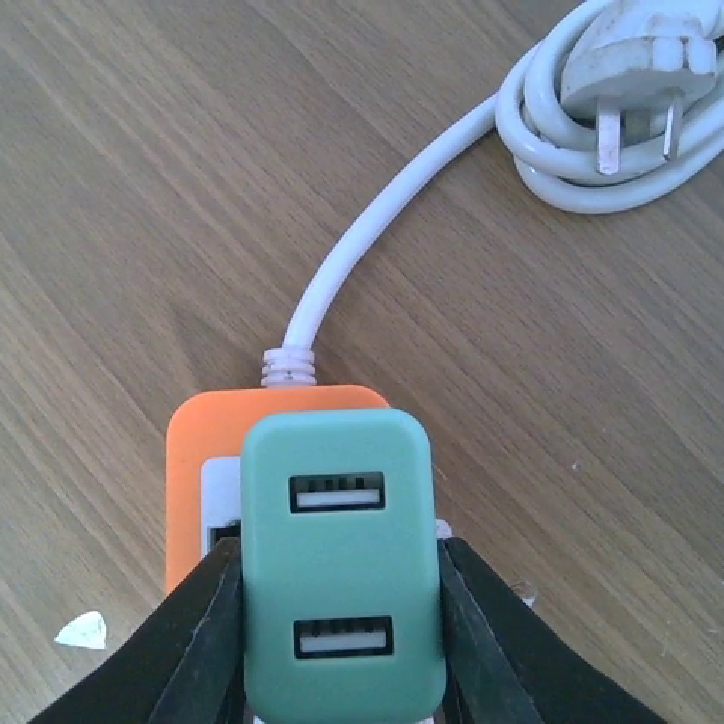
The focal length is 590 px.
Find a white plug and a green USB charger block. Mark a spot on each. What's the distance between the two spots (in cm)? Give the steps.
White plug: at (643, 61), depth ≈ 13.2 cm
Green USB charger block: at (341, 569), depth ≈ 7.7 cm
Gap in the image plane ≈ 11.7 cm
Depth gap = 13.2 - 7.7 = 5.5 cm
Distance = √(gap in the image plane² + depth gap²) = √(11.7² + 5.5²) = 12.9 cm
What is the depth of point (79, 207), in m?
0.169
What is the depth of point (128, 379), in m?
0.159
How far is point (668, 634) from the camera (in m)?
0.142
